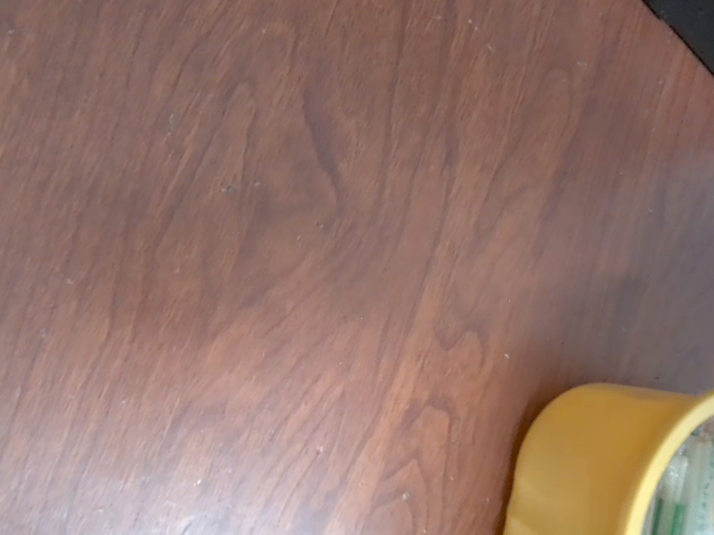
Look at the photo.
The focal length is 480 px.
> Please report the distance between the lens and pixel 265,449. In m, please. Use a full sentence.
Along the camera's viewing axis, pixel 265,449 is 0.169 meters out.
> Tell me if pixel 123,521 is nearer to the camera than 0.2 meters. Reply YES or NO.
YES
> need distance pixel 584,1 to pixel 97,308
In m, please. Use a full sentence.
A string stretched from pixel 584,1 to pixel 97,308 would measure 0.230 meters.
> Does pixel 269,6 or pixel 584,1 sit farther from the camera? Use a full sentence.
Of the two, pixel 269,6 and pixel 584,1, the farther is pixel 584,1.
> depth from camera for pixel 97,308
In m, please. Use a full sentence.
Measured from the camera, pixel 97,308 is 0.146 meters away.
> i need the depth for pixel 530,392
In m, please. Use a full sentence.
The estimated depth of pixel 530,392 from the camera is 0.215 meters.
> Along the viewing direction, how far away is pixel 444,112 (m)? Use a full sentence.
The image puts pixel 444,112 at a depth of 0.196 meters.
